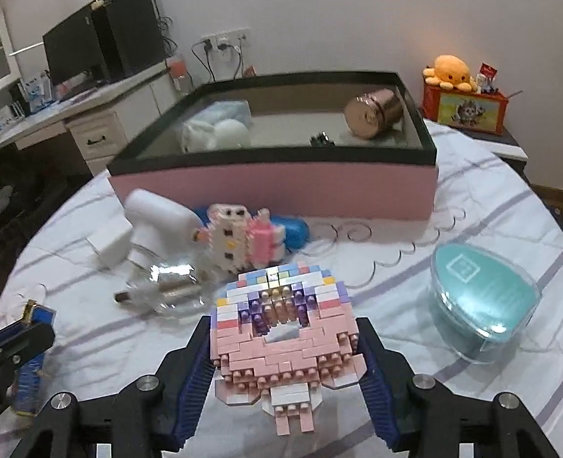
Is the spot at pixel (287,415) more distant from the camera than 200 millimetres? no
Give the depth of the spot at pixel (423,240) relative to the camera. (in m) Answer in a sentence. Seen from the camera, the spot at pixel (423,240) lies at a depth of 0.203 metres.
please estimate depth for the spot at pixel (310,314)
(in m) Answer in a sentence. In this image, the depth of the spot at pixel (310,314) is roughly 0.101 metres.
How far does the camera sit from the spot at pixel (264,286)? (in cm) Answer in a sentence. The estimated depth of the spot at pixel (264,286) from the camera is 11.0 centimetres.
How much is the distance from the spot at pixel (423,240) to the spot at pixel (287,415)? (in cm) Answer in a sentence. The distance separating the spot at pixel (423,240) and the spot at pixel (287,415) is roughly 16.3 centimetres.
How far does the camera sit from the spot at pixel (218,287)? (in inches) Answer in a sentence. Along the camera's viewing axis, the spot at pixel (218,287) is 7.9 inches out.
